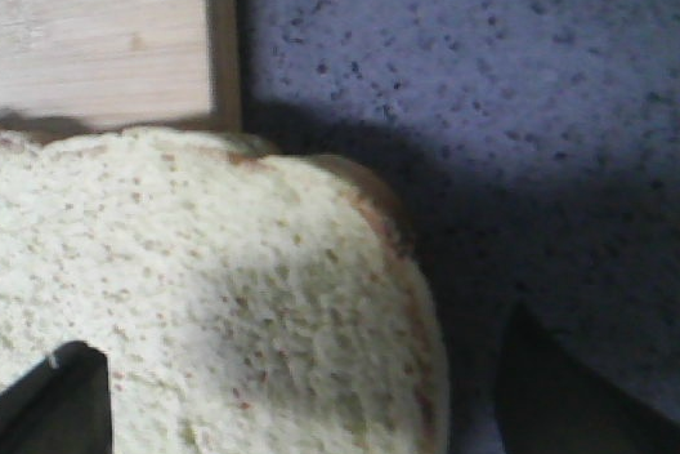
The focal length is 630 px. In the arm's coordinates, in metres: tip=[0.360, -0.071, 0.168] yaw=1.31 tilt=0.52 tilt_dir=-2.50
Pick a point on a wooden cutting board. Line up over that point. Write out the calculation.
Wooden cutting board: at (97, 17)
Where the gripper would land: (346, 348)
Error right in the image: about -0.077 m
Error up in the image: about 0.083 m
Image right, in the arm's axes = (cos(yaw), sin(yaw)) = (cos(1.31), sin(1.31)) = (0.258, 0.966)
Image up, in the arm's axes = (-sin(yaw), cos(yaw)) = (-0.966, 0.258)
Move = error right * image right + error up * image up = -0.077 * (0.258, 0.966) + 0.083 * (-0.966, 0.258) = (-0.100, -0.053) m
Goal = tip + move = (0.360, -0.071) + (-0.100, -0.053) = (0.260, -0.124) m
Length of the move = sqrt((-0.100)^2 + (-0.053)^2) = 0.113 m
Lined up already (within 0.02 m)? 0.113 >= 0.02, so no
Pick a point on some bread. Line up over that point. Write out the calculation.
Bread: at (247, 286)
Where the gripper would land: (346, 348)
Error right in the image: about -0.024 m
Error up in the image: about 0.012 m
Image right, in the arm's axes = (cos(yaw), sin(yaw)) = (cos(1.31), sin(1.31)) = (0.258, 0.966)
Image up, in the arm's axes = (-sin(yaw), cos(yaw)) = (-0.966, 0.258)
Move = error right * image right + error up * image up = -0.024 * (0.258, 0.966) + 0.012 * (-0.966, 0.258) = (-0.018, -0.020) m
Goal = tip + move = (0.360, -0.071) + (-0.018, -0.020) = (0.342, -0.091) m
Length of the move = sqrt((-0.018)^2 + (-0.020)^2) = 0.027 m
Lined up already (within 0.02 m)? 0.027 >= 0.02, so no
